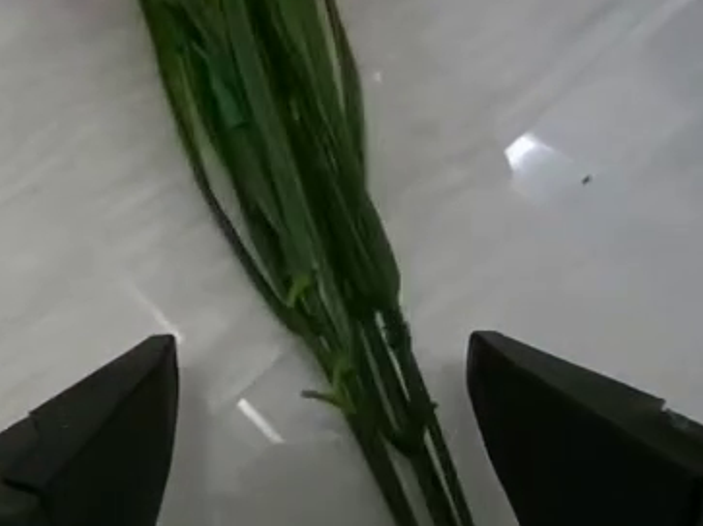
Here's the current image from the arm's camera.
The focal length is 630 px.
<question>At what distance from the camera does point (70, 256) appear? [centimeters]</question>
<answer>12.4 centimeters</answer>
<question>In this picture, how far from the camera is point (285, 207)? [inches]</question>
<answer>4.7 inches</answer>
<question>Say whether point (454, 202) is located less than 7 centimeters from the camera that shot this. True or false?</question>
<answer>false</answer>
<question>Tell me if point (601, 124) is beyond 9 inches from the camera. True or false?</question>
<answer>false</answer>
